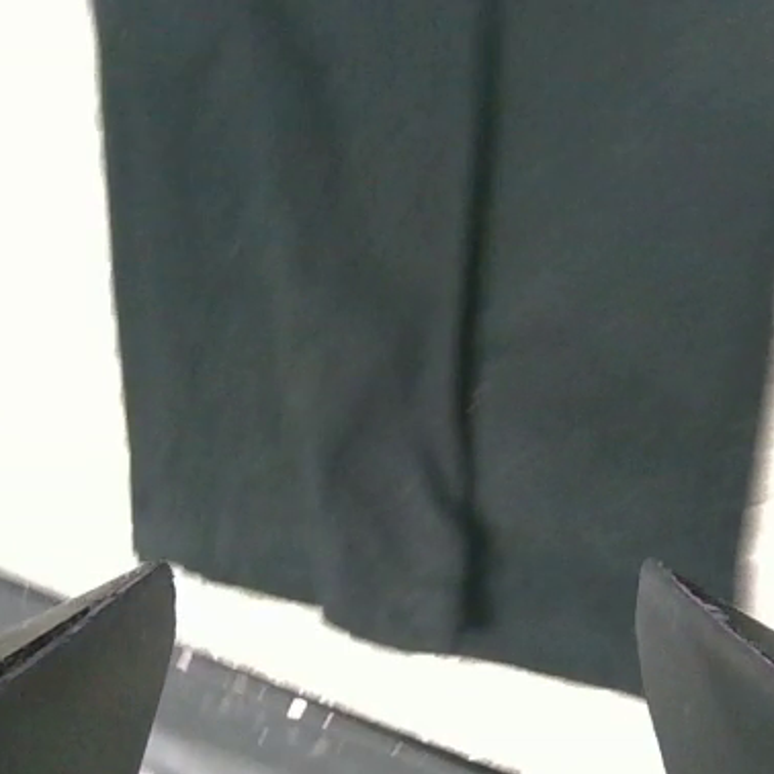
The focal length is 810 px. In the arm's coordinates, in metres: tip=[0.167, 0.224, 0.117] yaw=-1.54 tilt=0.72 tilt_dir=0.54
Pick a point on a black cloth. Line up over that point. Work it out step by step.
Black cloth: pixel (447, 250)
Spot straight below the gripper: (550, 469)
Error right in the picture ≈ -0.032 m
Error up in the picture ≈ 0.063 m
Picture right, in the arm's axes = (cos(yaw), sin(yaw)) = (cos(-1.54), sin(-1.54)) = (0.031, -1.000)
Picture up, in the arm's axes = (-sin(yaw), cos(yaw)) = (1.000, 0.031)
Move = error right · picture right + error up · picture up = -0.032 · (0.031, -1.000) + 0.063 · (1.000, 0.031) = (0.062, 0.034) m
New position = tip + move = (0.167, 0.224) + (0.062, 0.034) = (0.229, 0.258) m
Length of the move = √(0.062² + 0.034²) = 0.071 m
Already lined up (within 0.02 m)? 0.071 ≥ 0.02, so no
